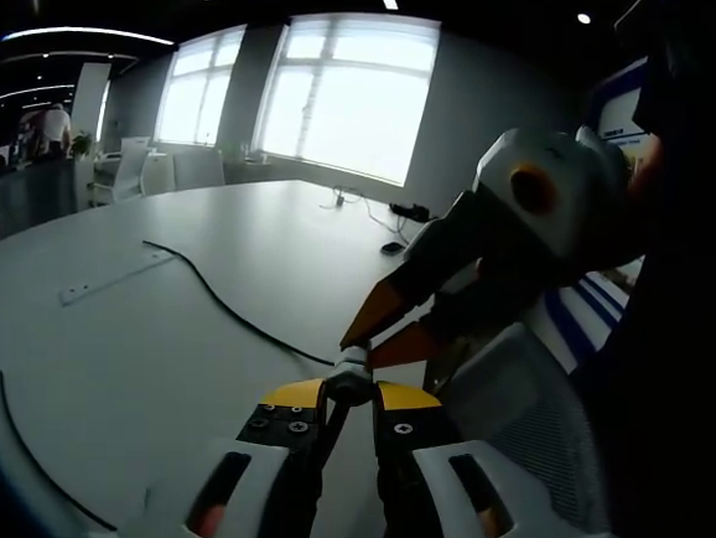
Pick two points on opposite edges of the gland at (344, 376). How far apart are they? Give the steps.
Physical span ≈ 1.9 cm
Edges: (327, 376), (371, 376)
Span in pixels = 371 − 327 = 44 px
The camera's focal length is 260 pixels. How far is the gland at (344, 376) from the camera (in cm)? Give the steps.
Depth = focal length × physical span ÷ span in pixels = 260 × 1.9 ÷ 44 = 11.2 cm
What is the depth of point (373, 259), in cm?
80.2
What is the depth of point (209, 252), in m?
0.584
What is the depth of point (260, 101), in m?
2.587
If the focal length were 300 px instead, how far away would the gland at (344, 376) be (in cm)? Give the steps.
Depth = focal length × physical span ÷ span in pixels = 300 × 1.9 ÷ 44 = 13.0 cm
